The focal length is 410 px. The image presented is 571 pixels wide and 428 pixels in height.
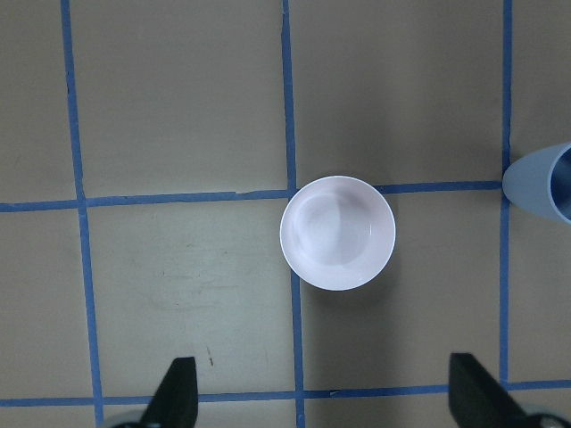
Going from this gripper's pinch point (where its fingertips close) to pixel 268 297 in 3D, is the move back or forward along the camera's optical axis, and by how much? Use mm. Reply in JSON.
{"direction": "forward", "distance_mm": 318}

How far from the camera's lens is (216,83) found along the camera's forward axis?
0.46 m

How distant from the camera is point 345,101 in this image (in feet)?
1.50

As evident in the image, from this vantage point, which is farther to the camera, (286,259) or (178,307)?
(178,307)

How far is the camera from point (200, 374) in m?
0.49

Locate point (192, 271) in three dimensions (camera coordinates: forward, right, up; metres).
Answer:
(0.477, -0.110, -0.064)

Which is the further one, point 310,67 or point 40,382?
point 40,382

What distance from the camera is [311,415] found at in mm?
490

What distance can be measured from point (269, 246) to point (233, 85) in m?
0.18

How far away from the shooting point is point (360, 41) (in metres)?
0.45

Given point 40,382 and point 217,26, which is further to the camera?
point 40,382

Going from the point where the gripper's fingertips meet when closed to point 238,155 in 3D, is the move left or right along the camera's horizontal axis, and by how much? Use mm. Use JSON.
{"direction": "left", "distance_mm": 68}

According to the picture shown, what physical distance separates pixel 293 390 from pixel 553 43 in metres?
0.49

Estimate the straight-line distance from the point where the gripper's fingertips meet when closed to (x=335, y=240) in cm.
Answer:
31.2

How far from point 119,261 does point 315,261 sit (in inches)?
8.88

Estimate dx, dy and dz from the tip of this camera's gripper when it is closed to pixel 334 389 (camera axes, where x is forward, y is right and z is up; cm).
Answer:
(32.7, 4.2, -14.7)

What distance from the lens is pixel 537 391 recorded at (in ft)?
1.59

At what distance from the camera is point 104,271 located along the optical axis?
477 mm

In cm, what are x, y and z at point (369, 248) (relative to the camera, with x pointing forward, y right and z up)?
(45.7, 9.0, -3.6)

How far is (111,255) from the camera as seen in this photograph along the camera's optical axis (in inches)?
18.72

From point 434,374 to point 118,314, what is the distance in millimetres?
376

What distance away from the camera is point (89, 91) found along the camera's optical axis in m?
0.46

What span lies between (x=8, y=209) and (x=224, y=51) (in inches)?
11.99

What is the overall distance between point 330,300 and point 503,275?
199 millimetres

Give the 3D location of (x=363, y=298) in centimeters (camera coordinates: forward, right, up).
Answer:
(47.6, 8.7, -9.5)
